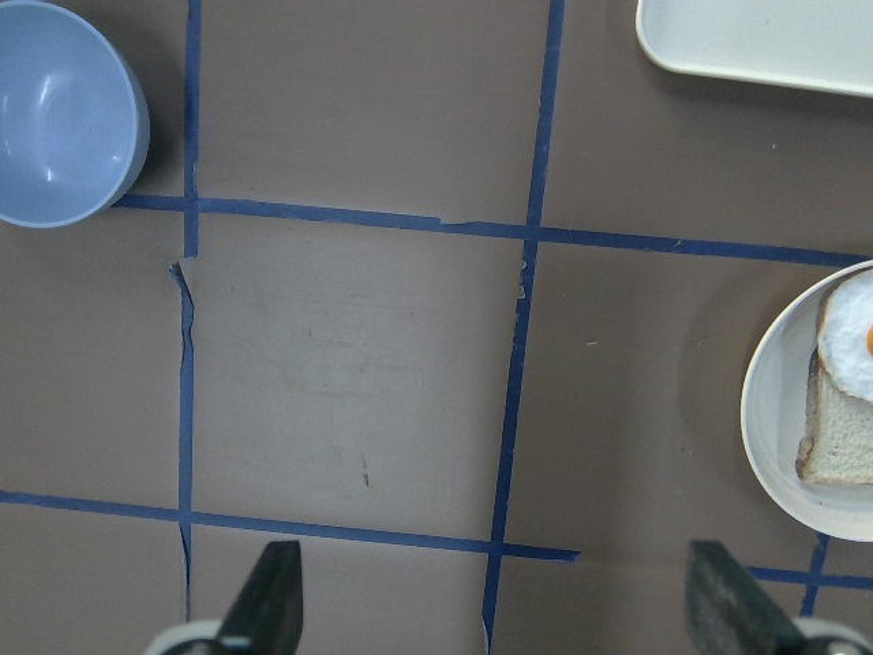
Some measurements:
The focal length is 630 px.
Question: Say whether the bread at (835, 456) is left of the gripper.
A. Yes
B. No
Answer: B

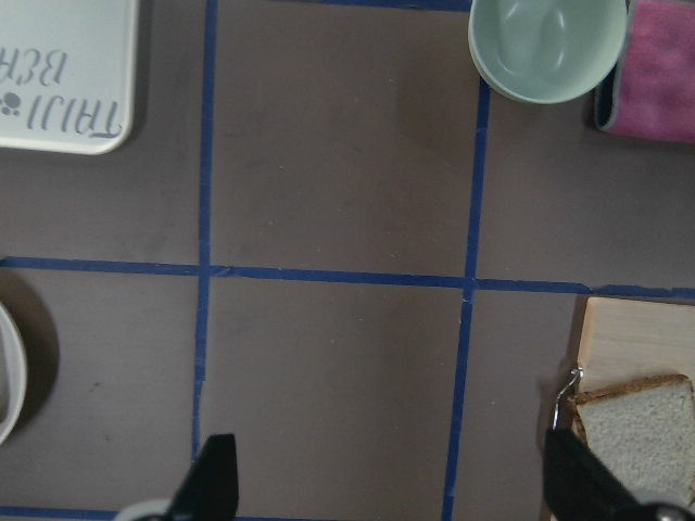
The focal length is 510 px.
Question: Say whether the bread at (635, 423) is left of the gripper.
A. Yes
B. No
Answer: B

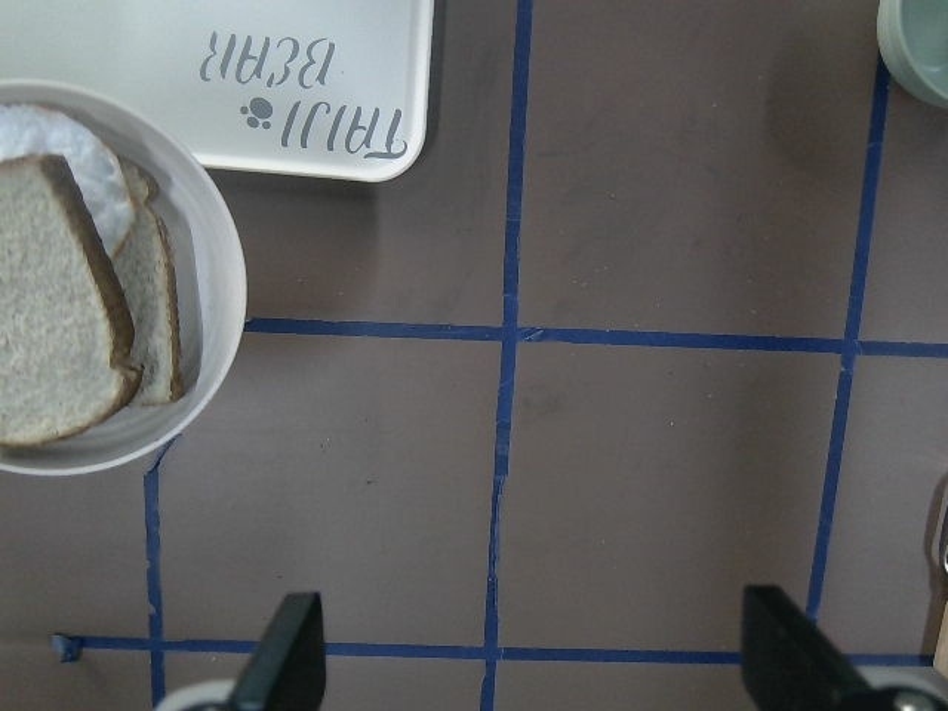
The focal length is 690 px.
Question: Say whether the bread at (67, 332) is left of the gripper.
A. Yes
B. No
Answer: A

